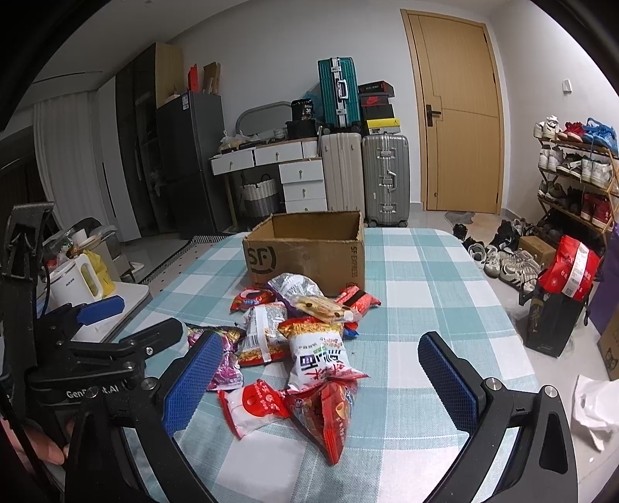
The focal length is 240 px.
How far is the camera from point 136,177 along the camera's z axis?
7.199 feet

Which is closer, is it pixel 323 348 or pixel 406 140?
pixel 323 348

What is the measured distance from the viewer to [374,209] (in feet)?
6.709

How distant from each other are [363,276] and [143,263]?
2.613 metres

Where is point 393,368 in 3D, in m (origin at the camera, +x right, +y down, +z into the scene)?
(0.097, 0.133, 0.286)

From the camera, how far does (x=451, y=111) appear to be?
182.6 cm

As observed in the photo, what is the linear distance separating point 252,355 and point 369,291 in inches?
9.63

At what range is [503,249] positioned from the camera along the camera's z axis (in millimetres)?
1384

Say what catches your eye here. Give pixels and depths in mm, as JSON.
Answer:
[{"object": "white-and-red noodle bag", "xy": [321, 356], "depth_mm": 258}, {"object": "red crinkled packet", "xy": [329, 410], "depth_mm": 189}]

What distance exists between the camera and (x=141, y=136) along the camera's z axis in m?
1.868

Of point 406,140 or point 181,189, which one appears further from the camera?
point 181,189

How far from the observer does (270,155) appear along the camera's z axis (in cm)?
195.9

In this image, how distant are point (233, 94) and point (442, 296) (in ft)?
9.148

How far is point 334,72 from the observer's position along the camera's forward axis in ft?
5.073

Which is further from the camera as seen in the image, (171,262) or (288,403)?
(171,262)

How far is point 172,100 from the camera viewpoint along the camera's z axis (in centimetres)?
159.8

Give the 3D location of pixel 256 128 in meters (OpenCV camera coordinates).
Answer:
(-0.666, -1.463, 2.108)

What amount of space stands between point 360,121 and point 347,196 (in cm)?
72.6
